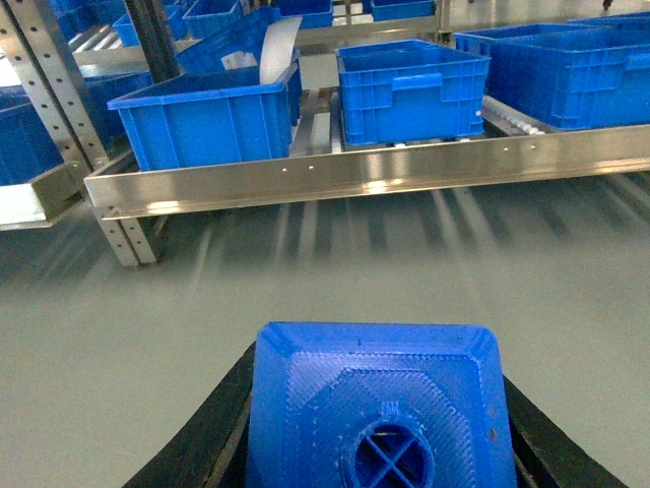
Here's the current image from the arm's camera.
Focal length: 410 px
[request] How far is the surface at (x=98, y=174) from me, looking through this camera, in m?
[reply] 0.928
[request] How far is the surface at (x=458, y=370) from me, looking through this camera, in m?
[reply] 0.068
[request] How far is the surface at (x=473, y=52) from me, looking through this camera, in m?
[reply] 1.387
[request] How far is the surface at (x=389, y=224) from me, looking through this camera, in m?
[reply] 1.295
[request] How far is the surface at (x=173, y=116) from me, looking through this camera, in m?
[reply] 0.840
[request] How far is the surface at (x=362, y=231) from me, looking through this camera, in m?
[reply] 1.286
